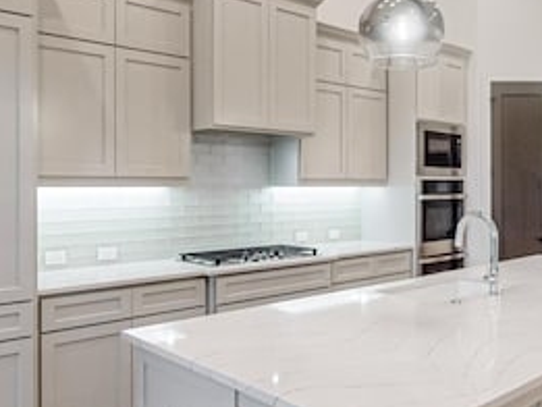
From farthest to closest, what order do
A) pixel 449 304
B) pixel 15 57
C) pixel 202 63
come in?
1. pixel 202 63
2. pixel 15 57
3. pixel 449 304

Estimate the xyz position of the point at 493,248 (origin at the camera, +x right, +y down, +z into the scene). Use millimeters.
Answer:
(1016, 202, 2652)

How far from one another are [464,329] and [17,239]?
2076 mm

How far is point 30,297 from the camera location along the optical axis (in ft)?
9.97

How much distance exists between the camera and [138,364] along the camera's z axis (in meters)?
2.06

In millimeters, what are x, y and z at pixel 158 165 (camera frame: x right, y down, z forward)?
(-631, -231, 3710)

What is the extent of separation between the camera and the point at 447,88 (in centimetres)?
497

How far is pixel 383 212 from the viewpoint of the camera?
4985 mm

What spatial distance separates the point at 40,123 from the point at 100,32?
1.97 ft

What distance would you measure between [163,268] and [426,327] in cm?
195

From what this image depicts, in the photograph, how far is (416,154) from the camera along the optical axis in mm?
4737

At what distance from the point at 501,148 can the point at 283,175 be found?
2092 millimetres

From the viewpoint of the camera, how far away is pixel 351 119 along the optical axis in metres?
4.63

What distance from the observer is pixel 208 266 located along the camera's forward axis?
12.0 ft

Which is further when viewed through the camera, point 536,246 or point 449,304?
point 536,246

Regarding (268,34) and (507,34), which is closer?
(268,34)

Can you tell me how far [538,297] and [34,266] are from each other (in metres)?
2.31

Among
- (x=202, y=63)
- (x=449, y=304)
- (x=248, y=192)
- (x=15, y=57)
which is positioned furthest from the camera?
(x=248, y=192)

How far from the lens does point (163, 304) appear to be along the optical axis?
136 inches

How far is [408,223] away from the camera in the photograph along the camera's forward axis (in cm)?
477

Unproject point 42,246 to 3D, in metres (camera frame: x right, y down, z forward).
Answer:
(-1.24, 0.23, 3.65)

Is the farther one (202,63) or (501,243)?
(501,243)

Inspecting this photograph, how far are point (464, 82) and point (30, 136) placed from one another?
3580mm
